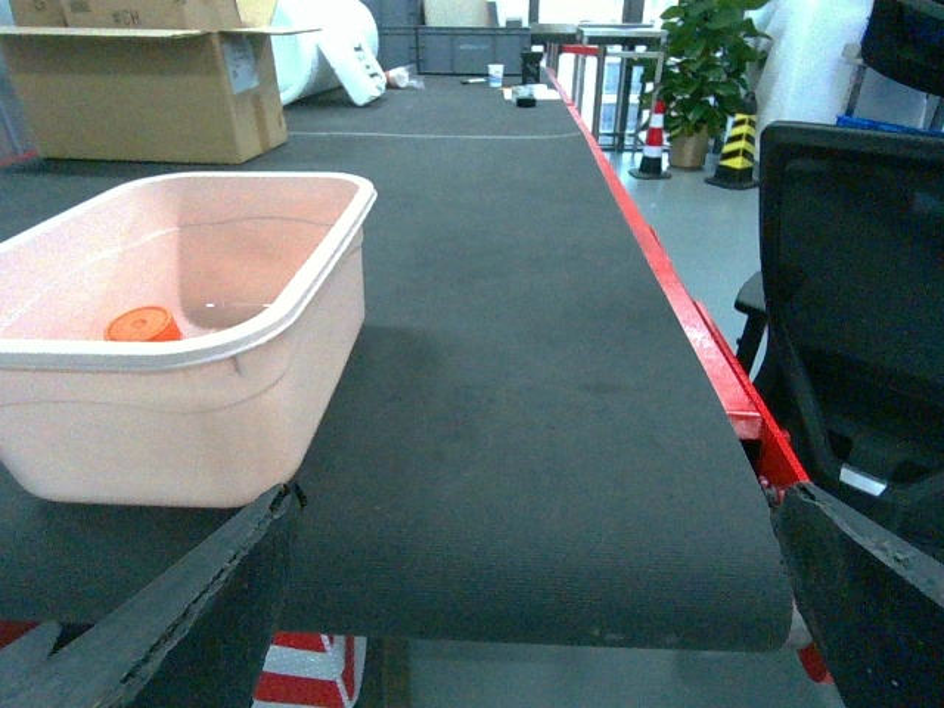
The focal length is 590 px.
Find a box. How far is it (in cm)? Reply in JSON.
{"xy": [177, 428], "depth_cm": 32.9}
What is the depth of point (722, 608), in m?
0.353
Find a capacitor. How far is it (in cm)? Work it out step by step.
Position in the image: (143, 325)
Opposite edges: (109, 323), (176, 323)
Apparent span = 176 - 109 = 67 px
Real span ≈ 4.8 cm
Depth = focal length × real span / apparent span = 590 × 4.8 / 67 = 42.3 cm
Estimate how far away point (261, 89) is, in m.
1.296
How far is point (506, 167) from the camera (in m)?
1.215
